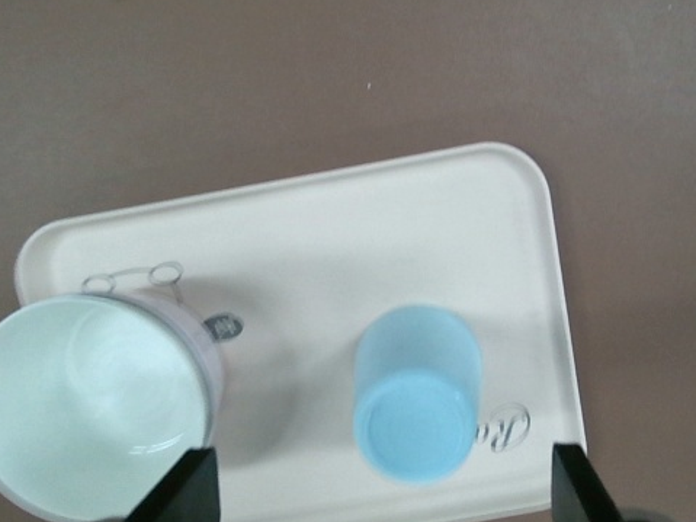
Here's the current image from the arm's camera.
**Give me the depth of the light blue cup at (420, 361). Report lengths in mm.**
I'd estimate 265mm.

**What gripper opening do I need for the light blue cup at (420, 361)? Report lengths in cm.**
Around 6.0cm across.

